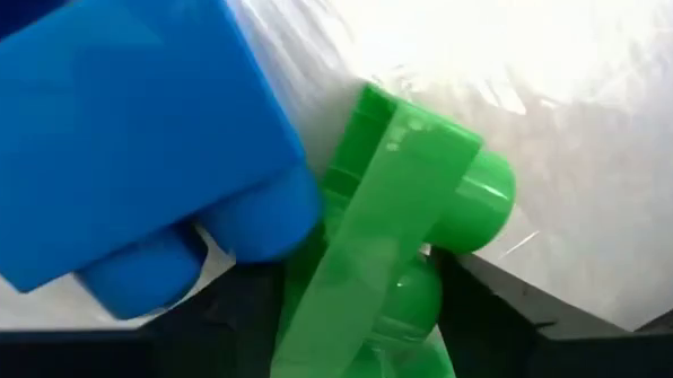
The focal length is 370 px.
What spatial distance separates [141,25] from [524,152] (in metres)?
0.102

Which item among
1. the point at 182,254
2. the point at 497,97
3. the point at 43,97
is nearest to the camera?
the point at 43,97

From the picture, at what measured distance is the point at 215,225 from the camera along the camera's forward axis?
79 mm

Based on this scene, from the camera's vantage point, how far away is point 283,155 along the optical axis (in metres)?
0.072

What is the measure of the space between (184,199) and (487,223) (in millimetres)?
67

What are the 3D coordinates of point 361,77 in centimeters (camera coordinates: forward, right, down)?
(9.6, 0.6, -2.9)

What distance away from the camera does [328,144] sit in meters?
0.102

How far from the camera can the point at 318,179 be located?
10.5 cm

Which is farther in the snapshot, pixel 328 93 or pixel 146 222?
pixel 328 93

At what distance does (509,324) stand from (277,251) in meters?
0.049

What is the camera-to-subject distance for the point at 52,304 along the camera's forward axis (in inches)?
4.45

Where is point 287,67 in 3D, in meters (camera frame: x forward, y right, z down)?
(0.093, -0.013, -0.031)

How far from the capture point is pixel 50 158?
6.3cm

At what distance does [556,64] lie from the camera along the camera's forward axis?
10.0 centimetres

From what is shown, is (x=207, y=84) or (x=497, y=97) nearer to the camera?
(x=207, y=84)

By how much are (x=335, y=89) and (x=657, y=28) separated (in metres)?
0.086

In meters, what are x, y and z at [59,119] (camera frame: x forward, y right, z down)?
(0.061, -0.048, -0.012)

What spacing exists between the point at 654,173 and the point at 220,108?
13.1cm

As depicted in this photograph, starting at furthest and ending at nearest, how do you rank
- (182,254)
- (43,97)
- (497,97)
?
(497,97) > (182,254) > (43,97)

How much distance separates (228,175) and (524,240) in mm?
99

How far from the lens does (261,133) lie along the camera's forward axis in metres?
0.069

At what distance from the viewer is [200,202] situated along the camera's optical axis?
0.072 m
